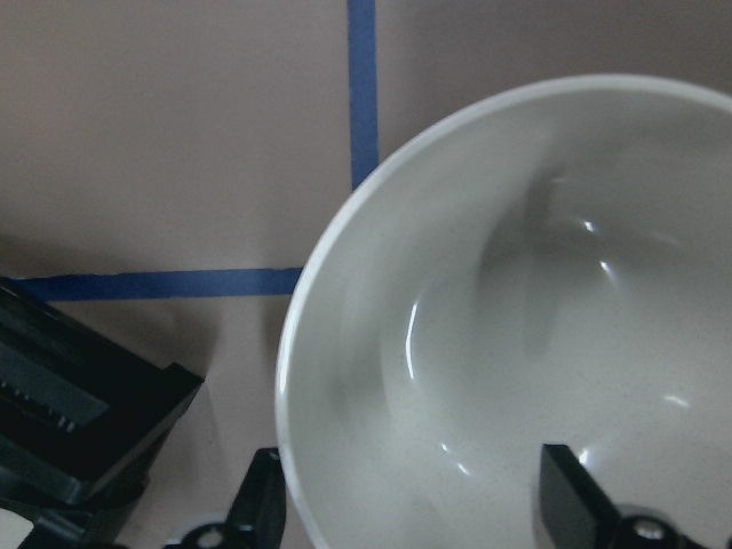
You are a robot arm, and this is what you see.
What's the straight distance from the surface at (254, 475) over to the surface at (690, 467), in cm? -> About 16.2cm.
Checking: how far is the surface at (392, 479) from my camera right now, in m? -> I'd say 0.190m.
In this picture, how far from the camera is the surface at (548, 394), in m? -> Maybe 0.199m.
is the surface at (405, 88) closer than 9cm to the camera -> No.
